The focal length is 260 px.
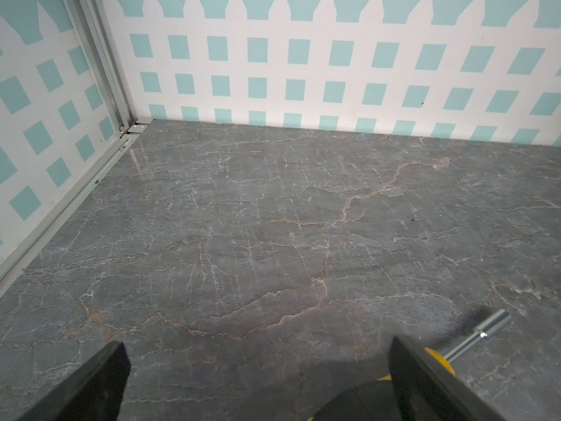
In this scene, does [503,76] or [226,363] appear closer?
[226,363]

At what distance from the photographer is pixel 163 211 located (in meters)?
0.27

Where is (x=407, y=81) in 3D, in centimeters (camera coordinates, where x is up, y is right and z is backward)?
(17.2, 17.8, -39.3)

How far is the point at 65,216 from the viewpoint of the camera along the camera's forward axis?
0.26 meters

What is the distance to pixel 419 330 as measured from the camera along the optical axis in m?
0.21

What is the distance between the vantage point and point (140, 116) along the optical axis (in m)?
0.45

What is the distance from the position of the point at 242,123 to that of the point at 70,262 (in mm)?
316

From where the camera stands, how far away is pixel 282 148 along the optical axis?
369 millimetres

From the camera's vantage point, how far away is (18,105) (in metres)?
0.27

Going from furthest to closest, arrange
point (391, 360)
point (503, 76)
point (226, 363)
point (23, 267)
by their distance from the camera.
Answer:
point (503, 76), point (23, 267), point (226, 363), point (391, 360)

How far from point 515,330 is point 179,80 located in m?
0.48

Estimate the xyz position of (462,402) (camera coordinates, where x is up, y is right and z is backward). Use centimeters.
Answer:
(-4.6, 4.5, -7.1)

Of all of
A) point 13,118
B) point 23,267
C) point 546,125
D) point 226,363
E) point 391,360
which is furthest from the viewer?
point 546,125

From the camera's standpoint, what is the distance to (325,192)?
310mm

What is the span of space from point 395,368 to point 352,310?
119 millimetres

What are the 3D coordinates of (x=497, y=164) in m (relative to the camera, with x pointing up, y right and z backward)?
(0.056, 0.281, -0.370)

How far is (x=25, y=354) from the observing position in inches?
6.64

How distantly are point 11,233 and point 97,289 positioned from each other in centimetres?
16.7

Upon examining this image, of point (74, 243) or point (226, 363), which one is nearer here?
point (226, 363)

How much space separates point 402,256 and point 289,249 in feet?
0.34

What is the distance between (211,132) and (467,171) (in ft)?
1.14

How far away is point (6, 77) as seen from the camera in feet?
0.83
